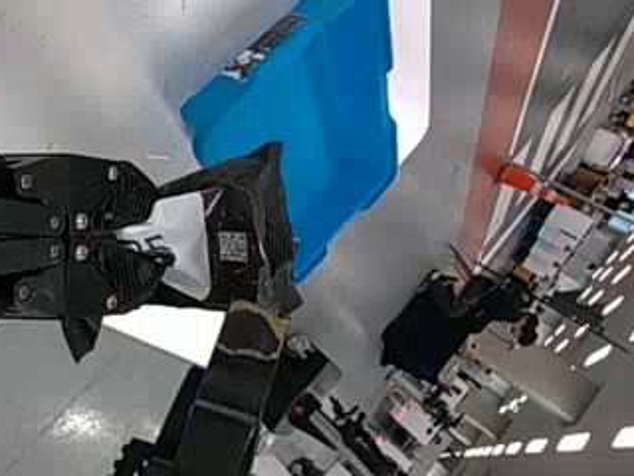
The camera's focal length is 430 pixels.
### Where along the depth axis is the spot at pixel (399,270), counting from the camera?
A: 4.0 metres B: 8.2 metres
A: 4.0 metres

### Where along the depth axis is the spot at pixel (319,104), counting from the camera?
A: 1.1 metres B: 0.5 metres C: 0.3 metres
B: 0.5 metres

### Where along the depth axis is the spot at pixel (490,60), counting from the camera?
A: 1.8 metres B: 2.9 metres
B: 2.9 metres

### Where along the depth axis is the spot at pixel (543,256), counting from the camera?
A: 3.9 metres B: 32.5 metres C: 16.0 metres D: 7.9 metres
D: 7.9 metres

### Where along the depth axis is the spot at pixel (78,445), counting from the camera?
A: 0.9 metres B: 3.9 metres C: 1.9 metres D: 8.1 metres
C: 1.9 metres

